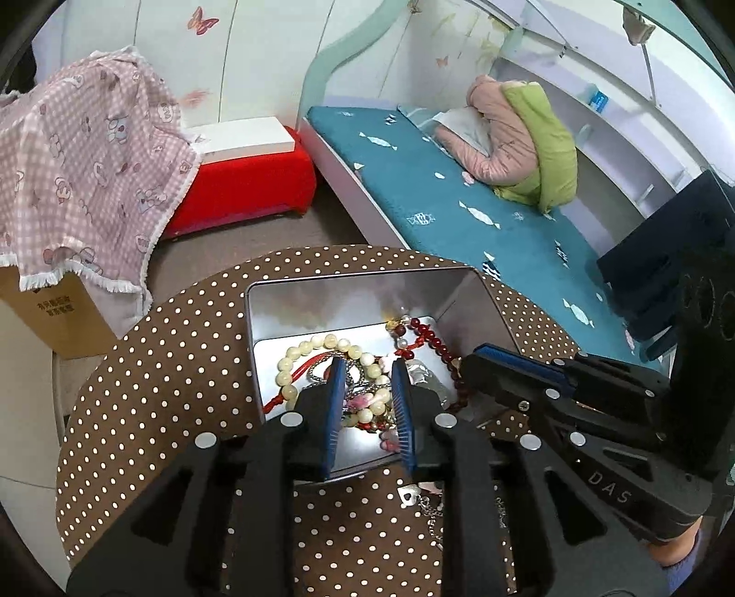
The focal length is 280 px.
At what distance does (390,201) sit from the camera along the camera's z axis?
80.8 cm

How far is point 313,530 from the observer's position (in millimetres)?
119

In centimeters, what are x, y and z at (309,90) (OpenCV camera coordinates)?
(-26.4, -92.8, 100.9)

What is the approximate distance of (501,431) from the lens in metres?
0.187

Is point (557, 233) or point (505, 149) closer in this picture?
point (505, 149)

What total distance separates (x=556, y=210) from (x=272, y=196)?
4.751ft

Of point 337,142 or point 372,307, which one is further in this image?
point 337,142

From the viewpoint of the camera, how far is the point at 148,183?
654 millimetres

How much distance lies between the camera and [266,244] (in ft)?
3.687

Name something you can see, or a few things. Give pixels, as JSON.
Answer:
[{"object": "cream bead bracelet", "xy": [317, 349]}]

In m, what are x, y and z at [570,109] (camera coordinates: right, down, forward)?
(1.081, -0.997, 0.953)

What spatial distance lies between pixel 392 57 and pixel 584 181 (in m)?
1.193

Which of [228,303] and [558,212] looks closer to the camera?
[228,303]

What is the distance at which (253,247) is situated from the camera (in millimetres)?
1094

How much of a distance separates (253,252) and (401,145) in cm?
76.4

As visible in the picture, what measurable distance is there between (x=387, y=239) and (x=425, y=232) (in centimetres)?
11.7

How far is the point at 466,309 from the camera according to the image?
191 millimetres

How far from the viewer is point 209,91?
2.605 ft
